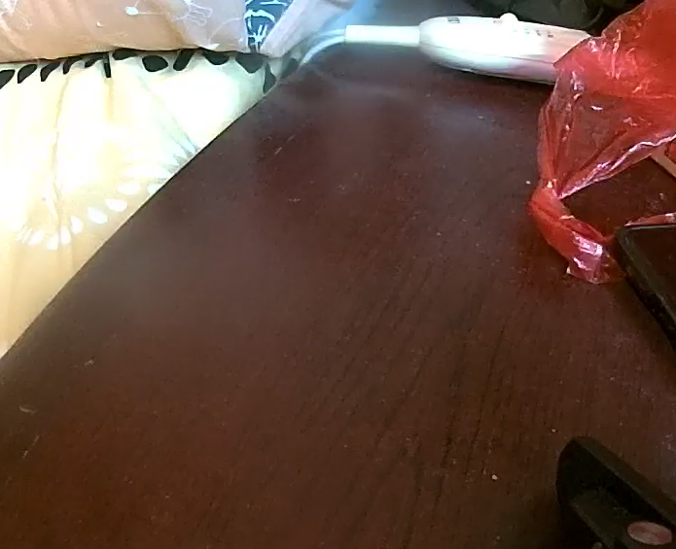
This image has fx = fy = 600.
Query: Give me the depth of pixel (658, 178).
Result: 7.5 in.
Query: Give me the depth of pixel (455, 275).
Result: 6.0 in.
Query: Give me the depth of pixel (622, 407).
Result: 4.8 in.
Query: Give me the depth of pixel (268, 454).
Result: 4.5 in.
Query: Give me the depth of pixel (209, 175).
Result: 7.6 in.
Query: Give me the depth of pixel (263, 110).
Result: 9.0 in.
